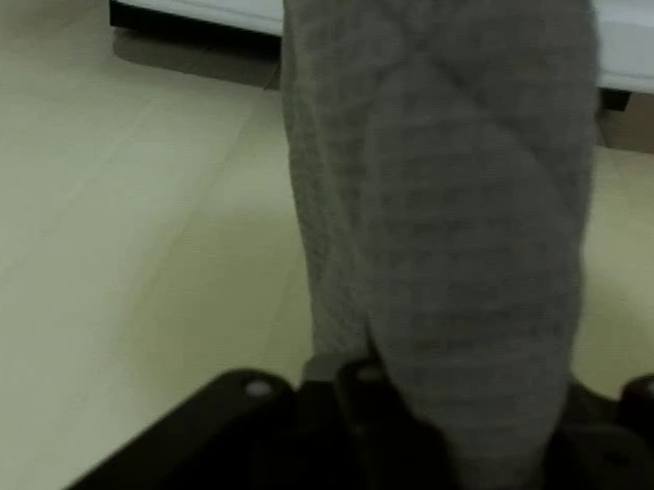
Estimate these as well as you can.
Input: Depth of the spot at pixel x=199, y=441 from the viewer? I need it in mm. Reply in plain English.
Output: The camera is 110 mm from the spot at pixel x=199, y=441.
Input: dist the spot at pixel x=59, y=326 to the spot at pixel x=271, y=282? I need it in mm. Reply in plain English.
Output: 137 mm or so.
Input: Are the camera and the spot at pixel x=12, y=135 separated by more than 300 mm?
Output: yes
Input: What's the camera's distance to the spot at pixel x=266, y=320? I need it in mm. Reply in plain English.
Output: I'd say 457 mm.
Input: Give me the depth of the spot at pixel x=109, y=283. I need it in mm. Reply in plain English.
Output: About 462 mm from the camera.
